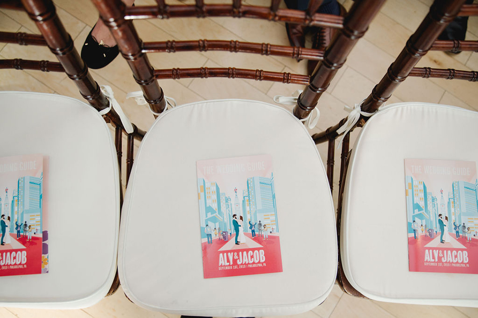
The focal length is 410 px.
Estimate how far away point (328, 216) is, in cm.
71.7
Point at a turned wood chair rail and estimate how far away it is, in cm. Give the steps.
Pixel: (235, 13)
Opposite edges: (126, 9), (342, 18)
Size in the image = √((342 − 126)² + (18 − 9)²) = 216 px
Actual size ≈ 31.2 cm
Distance = focal length × actual size ÷ size in the image = 410 × 31.2 ÷ 216 = 59.2 cm
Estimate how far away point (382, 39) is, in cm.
120.1
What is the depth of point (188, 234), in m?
0.706
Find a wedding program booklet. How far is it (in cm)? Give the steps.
Pixel: (238, 216)
Opposite edges: (233, 157), (242, 275)
Size in the image = √((242 − 233)² + (275 − 157)²) = 118 px
Actual size ≈ 20.6 cm
Distance = focal length × actual size ÷ size in the image = 410 × 20.6 ÷ 118 = 71.6 cm
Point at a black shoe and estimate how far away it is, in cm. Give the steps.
Pixel: (97, 52)
Opposite edges: (82, 46), (113, 59)
Size in the image = √((113 − 82)² + (59 − 46)²) = 34 px
Actual size ≈ 9.4 cm
Distance = focal length × actual size ÷ size in the image = 410 × 9.4 ÷ 34 = 113.4 cm
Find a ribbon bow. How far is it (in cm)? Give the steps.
Pixel: (143, 101)
Opposite edges: (126, 95), (175, 106)
Size in the image = √((175 − 126)² + (106 − 95)²) = 50 px
Actual size ≈ 9.8 cm
Distance = focal length × actual size ÷ size in the image = 410 × 9.8 ÷ 50 = 80.4 cm
